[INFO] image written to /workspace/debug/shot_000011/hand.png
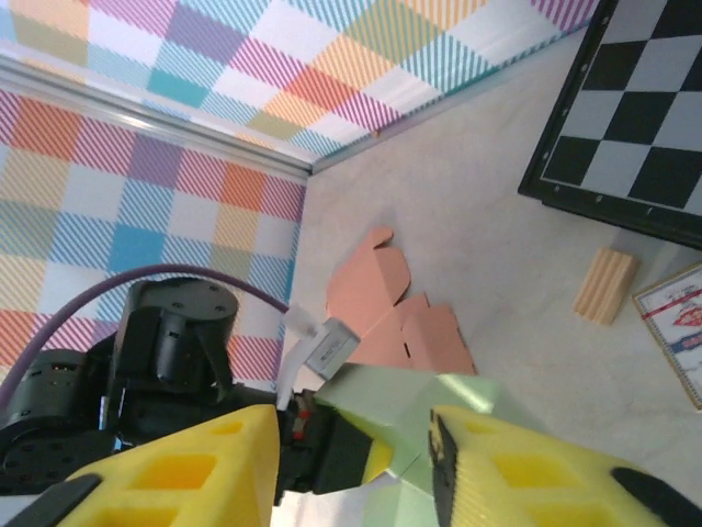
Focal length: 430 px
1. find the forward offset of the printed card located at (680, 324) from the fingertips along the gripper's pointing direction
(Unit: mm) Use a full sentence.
The approach-axis offset between the TCP and the printed card located at (680, 324) is 183 millimetres.
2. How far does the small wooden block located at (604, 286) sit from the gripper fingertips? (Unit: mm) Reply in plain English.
Distance from the fingertips to the small wooden block located at (604, 286): 333 millimetres.
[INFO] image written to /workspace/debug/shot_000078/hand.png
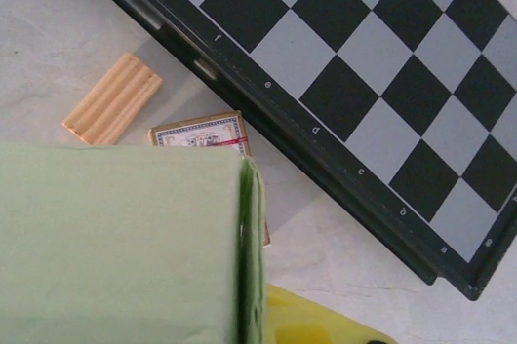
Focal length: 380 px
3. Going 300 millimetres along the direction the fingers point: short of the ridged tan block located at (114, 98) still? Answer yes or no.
No.
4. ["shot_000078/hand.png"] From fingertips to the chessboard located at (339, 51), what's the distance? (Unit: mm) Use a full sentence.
The separation between the fingertips and the chessboard located at (339, 51) measures 190 millimetres.
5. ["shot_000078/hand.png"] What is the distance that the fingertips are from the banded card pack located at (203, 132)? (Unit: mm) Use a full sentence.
The banded card pack located at (203, 132) is located 154 millimetres from the end effector's fingertips.
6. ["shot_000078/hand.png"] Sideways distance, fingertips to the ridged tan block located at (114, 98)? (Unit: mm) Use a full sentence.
The TCP must translate sideways to align with the ridged tan block located at (114, 98), by 70 millimetres left.
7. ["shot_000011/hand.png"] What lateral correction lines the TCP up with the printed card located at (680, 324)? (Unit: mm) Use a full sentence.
Seen from the wrist camera, the printed card located at (680, 324) is offset from the fingertips by 232 millimetres right.
